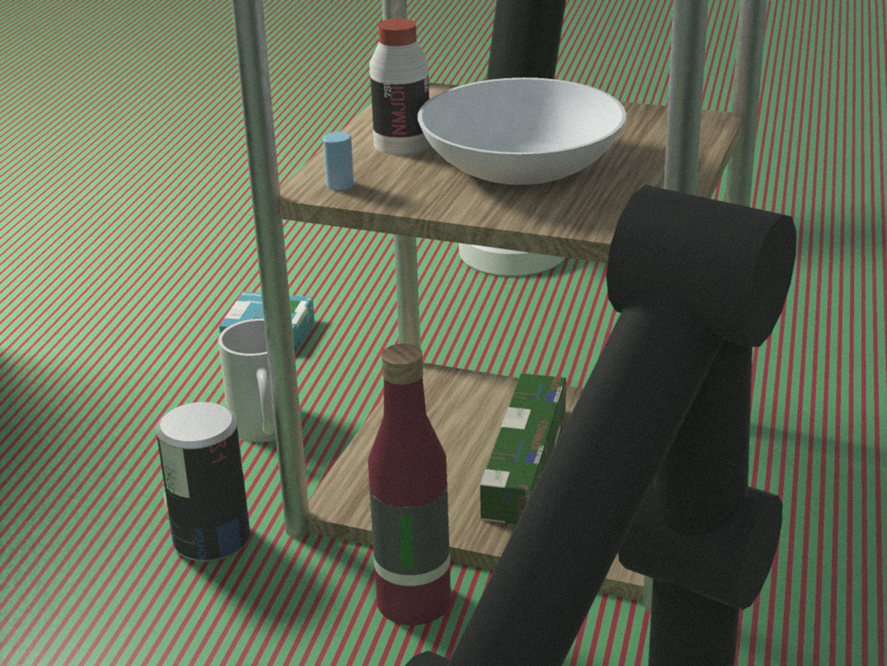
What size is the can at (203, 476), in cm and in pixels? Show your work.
Actual span ≈ 13.4 cm
Endpoints: (193, 402), (215, 560)
Span in the image = sqrt((215 - 193)^2 + (560 - 402)^2) = 160 px
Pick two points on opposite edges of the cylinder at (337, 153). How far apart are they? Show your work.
Actual span ≈ 4.4 cm
Endpoints: (336, 131), (340, 190)
Span in the image = sqrt((340 - 336)^2 + (190 - 131)^2) = 59 px
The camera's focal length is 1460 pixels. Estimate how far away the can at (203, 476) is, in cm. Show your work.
Distance from the camera = focal length * actual span / span in the image = 1460 * 13.4 / 160 = 122.3 cm
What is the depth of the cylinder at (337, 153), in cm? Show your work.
Distance from the camera = focal length * actual span / span in the image = 1460 * 4.4 / 59 = 108.9 cm
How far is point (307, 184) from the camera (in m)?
1.127
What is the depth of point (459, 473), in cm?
130.0
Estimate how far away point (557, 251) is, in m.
1.040
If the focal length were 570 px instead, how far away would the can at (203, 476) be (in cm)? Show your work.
Distance from the camera = focal length * actual span / span in the image = 570 * 13.4 / 160 = 47.7 cm
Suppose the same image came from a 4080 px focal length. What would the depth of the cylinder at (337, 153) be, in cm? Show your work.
Distance from the camera = focal length * actual span / span in the image = 4080 * 4.4 / 59 = 304.3 cm
